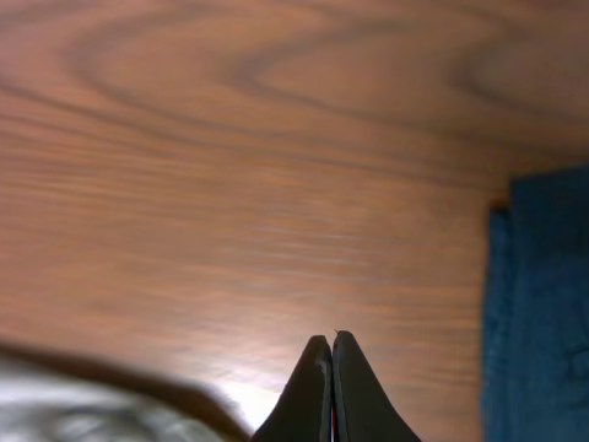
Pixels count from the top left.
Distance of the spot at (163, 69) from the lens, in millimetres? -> Somewhere near 247mm.
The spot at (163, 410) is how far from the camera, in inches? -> About 9.2in from the camera.
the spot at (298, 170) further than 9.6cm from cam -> yep
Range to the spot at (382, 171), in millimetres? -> The depth is 219mm.
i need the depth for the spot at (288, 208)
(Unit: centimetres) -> That's 22.8cm.
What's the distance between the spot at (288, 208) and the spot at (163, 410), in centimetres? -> It comes to 13.5cm.
